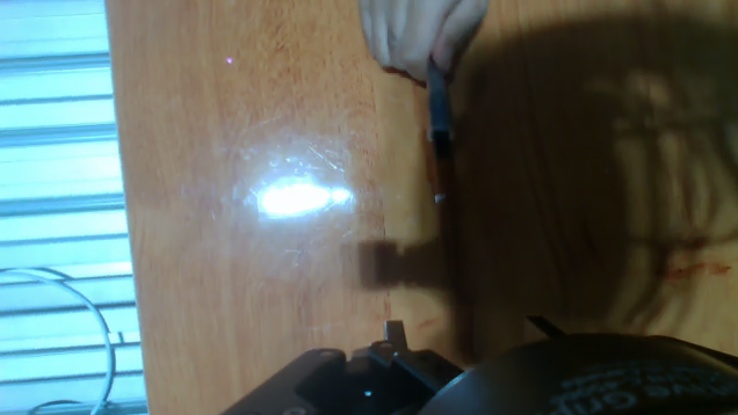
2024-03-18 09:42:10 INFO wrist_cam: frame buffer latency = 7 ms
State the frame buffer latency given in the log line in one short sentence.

The frame buffer latency is 7 ms.

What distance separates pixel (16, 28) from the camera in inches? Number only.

13.2

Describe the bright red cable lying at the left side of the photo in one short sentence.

The cable at the left is not red; it is a pale whitish grey.

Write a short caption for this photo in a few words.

Hand holding a thin dark object over wood

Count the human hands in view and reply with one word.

One

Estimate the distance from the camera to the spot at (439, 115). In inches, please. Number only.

13.2

